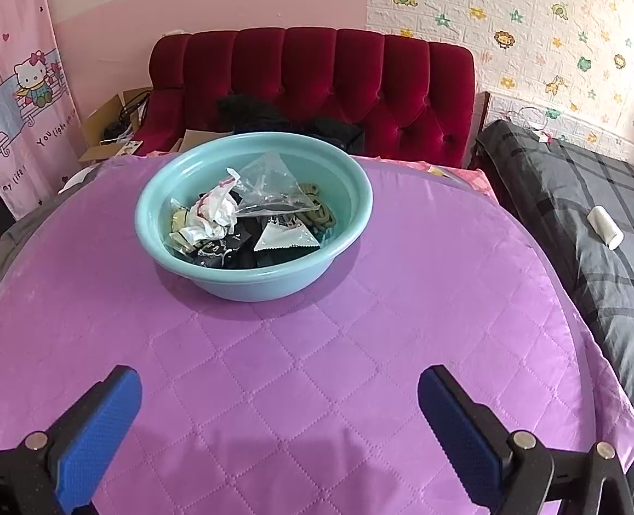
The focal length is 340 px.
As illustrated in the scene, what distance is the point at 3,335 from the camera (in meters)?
0.305

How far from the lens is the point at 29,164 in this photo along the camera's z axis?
101.0cm

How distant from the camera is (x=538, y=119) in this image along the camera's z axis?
1175mm

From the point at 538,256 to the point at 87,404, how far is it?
0.536 metres

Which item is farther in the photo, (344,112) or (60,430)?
(344,112)

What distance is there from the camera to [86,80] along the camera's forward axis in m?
1.190

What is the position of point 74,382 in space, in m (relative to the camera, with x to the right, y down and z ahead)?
(-0.270, 0.140, 0.289)

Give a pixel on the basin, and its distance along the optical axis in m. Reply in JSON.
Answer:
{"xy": [200, 269], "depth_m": 0.285}

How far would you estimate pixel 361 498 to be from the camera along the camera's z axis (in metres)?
0.237

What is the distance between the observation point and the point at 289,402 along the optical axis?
30.1cm

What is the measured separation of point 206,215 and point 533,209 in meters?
1.040

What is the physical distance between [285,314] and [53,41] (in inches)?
66.61

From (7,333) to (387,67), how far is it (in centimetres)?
128.3

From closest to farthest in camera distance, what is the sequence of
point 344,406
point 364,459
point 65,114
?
point 364,459 → point 344,406 → point 65,114

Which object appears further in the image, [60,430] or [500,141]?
[500,141]

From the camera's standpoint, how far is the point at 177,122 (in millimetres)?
1129

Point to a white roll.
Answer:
(605, 228)

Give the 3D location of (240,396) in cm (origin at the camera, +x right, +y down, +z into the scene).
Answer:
(-7.3, 13.6, 30.3)

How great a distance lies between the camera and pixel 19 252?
396 millimetres
